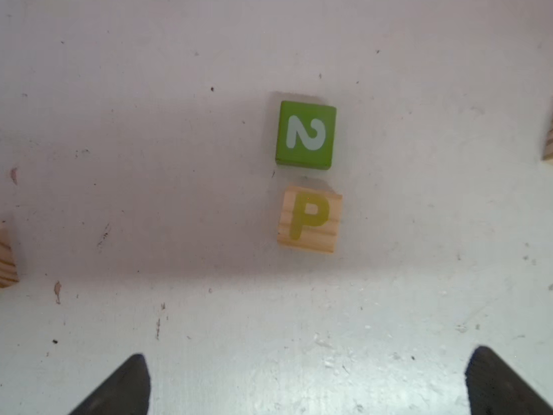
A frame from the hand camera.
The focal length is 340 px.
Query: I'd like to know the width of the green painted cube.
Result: 2.9 cm
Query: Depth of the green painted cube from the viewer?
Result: 17.4 cm
